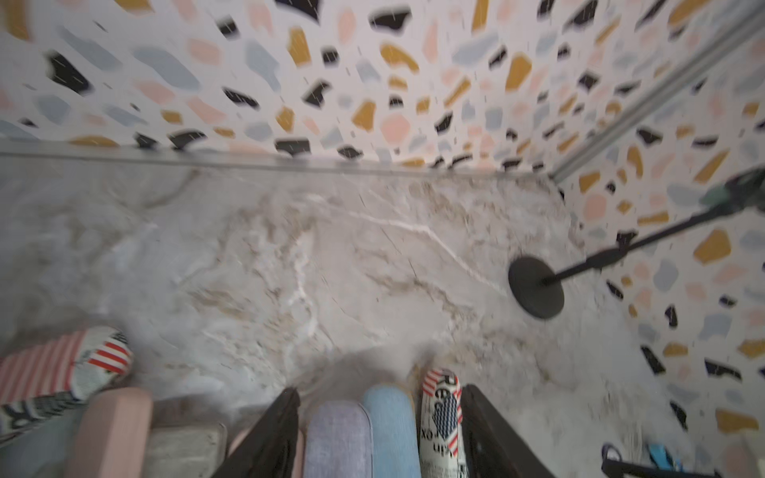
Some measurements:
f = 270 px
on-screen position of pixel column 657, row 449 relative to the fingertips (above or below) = below
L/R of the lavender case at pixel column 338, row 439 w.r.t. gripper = left
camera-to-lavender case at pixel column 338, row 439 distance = 0.242 meters
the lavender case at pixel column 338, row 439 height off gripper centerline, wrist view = down by 0.165 meters
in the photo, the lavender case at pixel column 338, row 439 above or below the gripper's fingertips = below
